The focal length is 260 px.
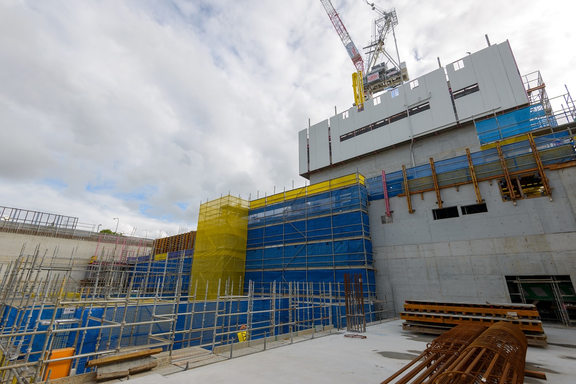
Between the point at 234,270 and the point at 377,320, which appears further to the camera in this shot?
the point at 234,270

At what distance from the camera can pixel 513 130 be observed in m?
17.8

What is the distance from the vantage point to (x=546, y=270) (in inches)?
549

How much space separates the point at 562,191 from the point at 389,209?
936 cm

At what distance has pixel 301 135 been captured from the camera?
34.8m

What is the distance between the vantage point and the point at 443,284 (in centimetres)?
1627

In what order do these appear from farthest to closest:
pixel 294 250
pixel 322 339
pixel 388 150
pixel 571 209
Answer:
1. pixel 388 150
2. pixel 294 250
3. pixel 571 209
4. pixel 322 339

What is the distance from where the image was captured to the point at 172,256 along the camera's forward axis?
35.7m

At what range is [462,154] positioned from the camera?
75.5 feet

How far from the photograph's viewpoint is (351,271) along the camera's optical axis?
1862cm

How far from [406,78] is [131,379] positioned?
1661 inches

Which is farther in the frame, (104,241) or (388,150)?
(104,241)

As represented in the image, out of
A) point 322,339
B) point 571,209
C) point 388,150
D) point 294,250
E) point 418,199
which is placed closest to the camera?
point 322,339

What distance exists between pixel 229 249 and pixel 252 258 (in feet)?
8.59

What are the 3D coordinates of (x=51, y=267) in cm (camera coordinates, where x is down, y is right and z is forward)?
(571, -1786, 1947)

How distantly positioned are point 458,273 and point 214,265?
19.2 metres

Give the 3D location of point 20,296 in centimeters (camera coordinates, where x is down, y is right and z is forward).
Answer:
(700, -1786, 1720)

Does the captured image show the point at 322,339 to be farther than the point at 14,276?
No

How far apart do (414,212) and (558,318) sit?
29.8 ft

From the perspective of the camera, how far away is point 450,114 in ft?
77.6

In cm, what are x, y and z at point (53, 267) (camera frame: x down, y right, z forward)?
(581, -1814, 1994)

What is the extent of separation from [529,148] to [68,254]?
4704 cm

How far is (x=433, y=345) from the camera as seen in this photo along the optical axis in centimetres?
560
